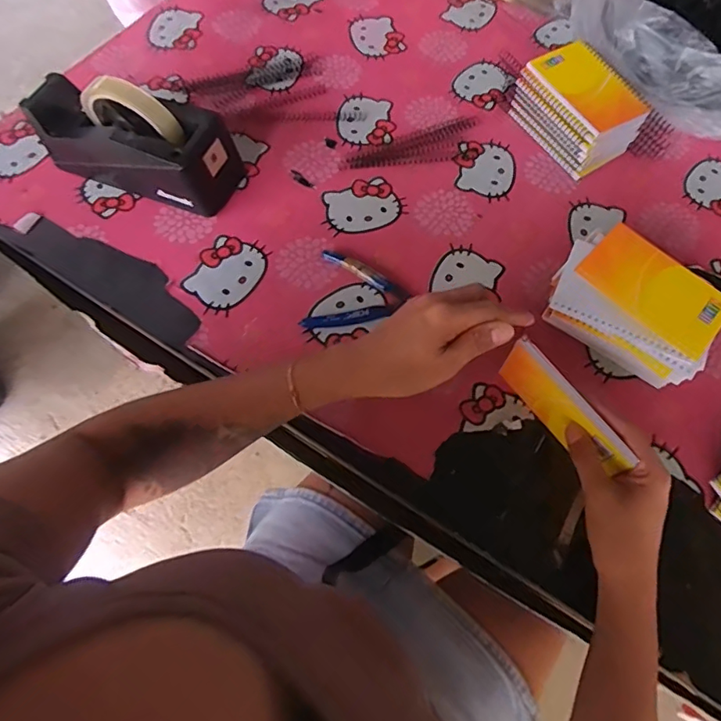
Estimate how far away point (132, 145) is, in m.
0.494
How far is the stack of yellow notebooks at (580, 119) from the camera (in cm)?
60.5
